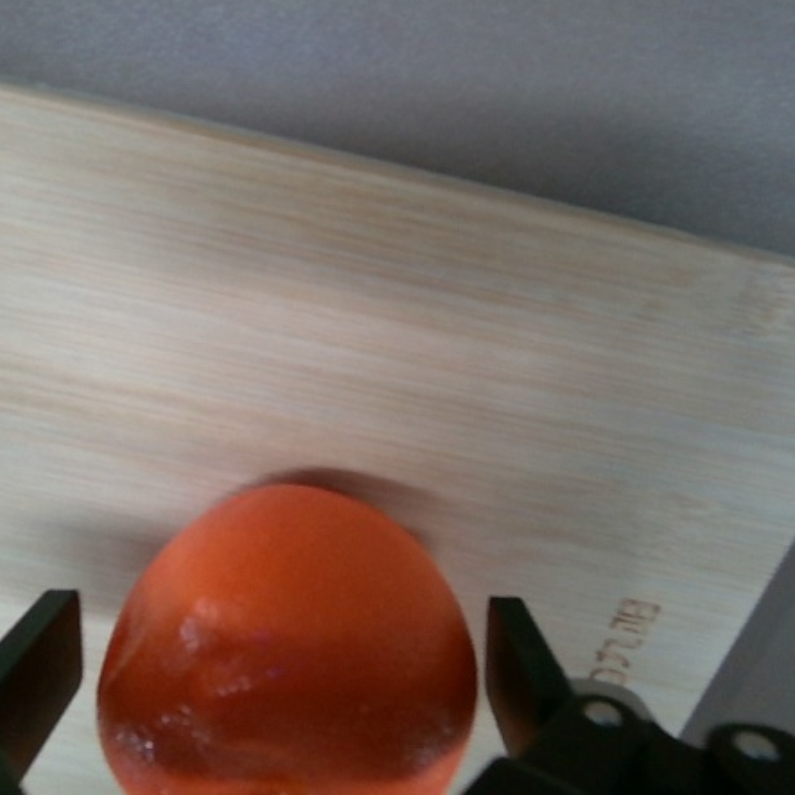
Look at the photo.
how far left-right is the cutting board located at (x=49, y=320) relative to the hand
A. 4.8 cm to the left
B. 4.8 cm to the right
A
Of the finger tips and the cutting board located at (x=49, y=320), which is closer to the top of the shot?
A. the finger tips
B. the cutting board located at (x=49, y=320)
B
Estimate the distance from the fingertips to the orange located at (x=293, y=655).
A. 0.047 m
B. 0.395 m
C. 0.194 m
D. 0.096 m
A
